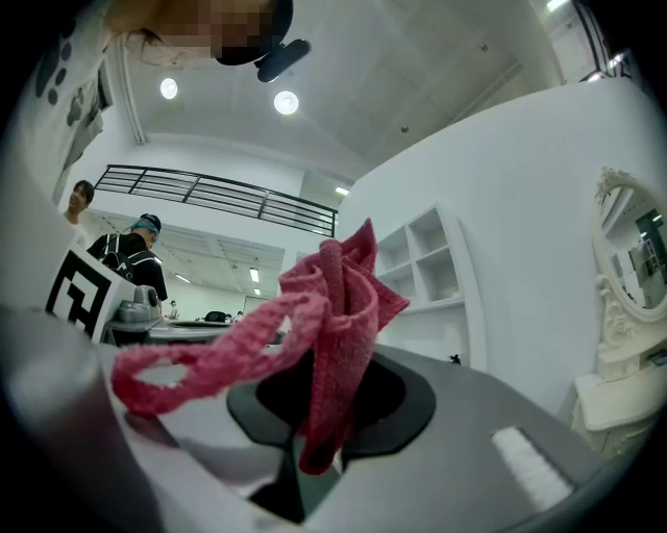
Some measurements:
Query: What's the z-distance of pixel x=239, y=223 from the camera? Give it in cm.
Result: around 236.6 cm
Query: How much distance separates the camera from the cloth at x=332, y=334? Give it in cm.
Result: around 6.3 cm
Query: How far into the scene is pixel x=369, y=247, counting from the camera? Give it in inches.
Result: around 4.5 in
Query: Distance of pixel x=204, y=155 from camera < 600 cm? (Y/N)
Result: Y
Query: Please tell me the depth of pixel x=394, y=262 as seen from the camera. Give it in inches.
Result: around 57.3 in
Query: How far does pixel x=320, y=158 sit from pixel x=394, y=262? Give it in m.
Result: around 3.767 m
